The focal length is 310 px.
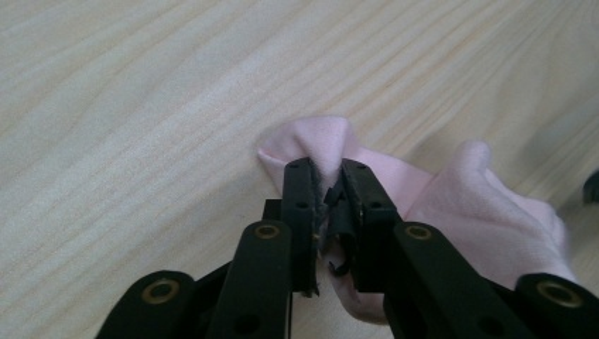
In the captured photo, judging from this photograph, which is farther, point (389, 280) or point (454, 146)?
point (454, 146)

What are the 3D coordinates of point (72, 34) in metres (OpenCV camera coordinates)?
(-0.084, -0.050, 0.112)

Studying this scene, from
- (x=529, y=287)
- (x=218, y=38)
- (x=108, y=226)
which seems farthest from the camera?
(x=218, y=38)

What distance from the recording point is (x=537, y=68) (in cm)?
14.9

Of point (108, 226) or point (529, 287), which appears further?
point (108, 226)

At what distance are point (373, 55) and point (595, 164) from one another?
11.7 centimetres

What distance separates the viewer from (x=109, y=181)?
0.105 m

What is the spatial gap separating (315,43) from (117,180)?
93mm

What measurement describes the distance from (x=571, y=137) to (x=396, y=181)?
0.336 ft

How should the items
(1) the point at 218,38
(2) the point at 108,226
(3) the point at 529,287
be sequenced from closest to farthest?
(3) the point at 529,287, (2) the point at 108,226, (1) the point at 218,38

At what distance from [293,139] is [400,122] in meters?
0.054

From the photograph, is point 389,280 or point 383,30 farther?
point 383,30

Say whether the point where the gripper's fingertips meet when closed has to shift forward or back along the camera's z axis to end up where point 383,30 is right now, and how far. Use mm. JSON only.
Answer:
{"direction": "forward", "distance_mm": 24}

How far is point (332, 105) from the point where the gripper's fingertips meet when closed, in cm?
3.6

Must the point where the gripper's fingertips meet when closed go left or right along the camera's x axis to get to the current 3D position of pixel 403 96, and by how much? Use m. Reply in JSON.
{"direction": "right", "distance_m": 0.035}

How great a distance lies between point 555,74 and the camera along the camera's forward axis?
0.150m

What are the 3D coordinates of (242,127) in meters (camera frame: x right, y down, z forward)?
(-0.022, -0.016, 0.117)

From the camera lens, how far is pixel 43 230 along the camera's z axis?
9.9 centimetres

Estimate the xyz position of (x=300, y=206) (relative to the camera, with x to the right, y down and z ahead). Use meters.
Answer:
(0.000, 0.009, 0.076)

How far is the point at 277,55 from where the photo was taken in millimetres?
126

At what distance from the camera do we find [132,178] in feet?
0.350

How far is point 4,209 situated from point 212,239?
0.066 metres

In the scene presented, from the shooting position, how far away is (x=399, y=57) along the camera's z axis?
0.136 meters

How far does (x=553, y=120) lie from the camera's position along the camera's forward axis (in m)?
0.144

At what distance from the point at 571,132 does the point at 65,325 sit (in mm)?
218

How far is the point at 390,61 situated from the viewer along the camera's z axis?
13.5 centimetres

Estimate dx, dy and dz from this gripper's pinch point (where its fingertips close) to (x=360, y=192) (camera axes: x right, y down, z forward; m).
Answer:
(0.006, -0.001, -0.034)
